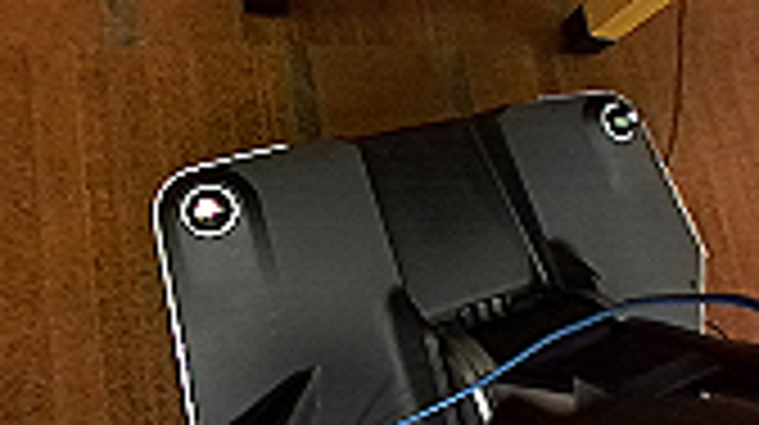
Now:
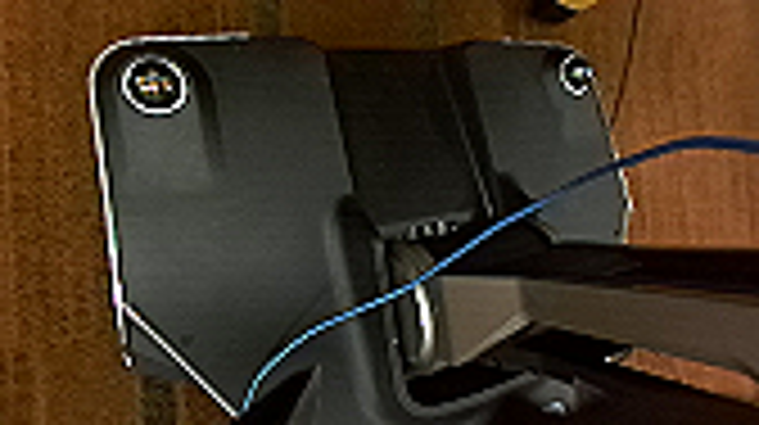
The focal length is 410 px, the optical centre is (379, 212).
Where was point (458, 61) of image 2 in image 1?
[493, 127]
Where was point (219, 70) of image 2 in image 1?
[265, 185]
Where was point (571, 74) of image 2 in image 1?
[614, 123]
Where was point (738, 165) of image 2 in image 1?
out of view
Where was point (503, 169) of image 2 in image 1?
[553, 234]
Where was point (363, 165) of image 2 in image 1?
[409, 249]
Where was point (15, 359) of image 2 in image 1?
out of view
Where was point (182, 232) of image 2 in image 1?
[244, 345]
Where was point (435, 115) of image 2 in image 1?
[476, 185]
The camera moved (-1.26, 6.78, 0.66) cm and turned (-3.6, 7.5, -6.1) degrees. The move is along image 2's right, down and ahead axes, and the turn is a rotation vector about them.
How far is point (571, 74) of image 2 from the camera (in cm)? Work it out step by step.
Match in image 1: (614, 123)
Lens distortion: small
With the camera's turn undone = (614, 123) rotated by (3.6, -7.5, 6.1) degrees = (559, 124)
Parallax in y = 124 − 74 = 50 px
Pixels from centre = 124 − 212 = -88 px
Depth = (focal length × move down − pixels from centre × move ahead) / parallax = (410 × 6.78 − (-88) × 0.66) / 50 = (2779.8 − (-58.08)) / 50 = 2837.88 / 50 = 56.8 cm
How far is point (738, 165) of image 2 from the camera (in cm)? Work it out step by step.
Match in image 1: out of view, so can't triangulate
Depth ≈ 127.6 cm
